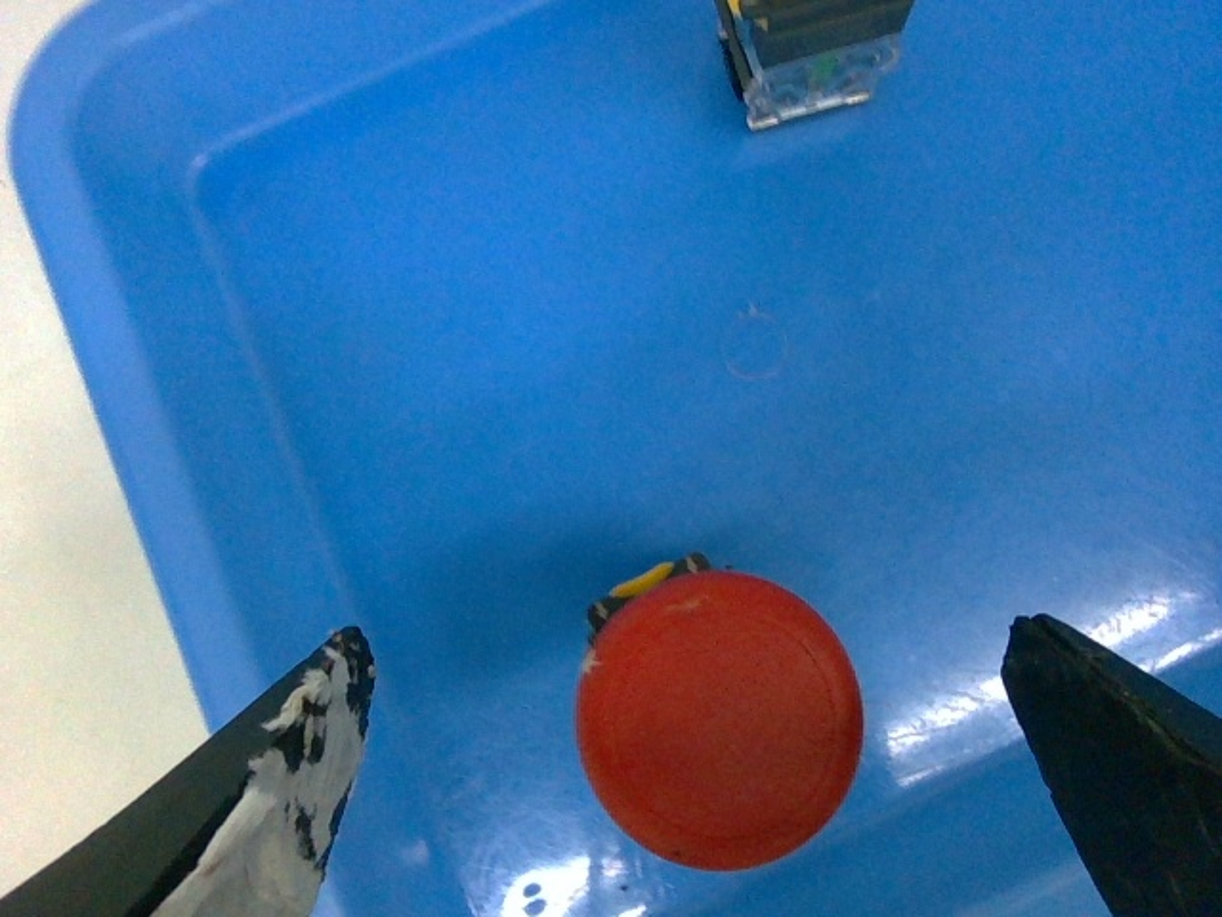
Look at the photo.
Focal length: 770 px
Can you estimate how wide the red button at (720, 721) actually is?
0.038 m.
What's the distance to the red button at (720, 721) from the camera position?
0.100 m.
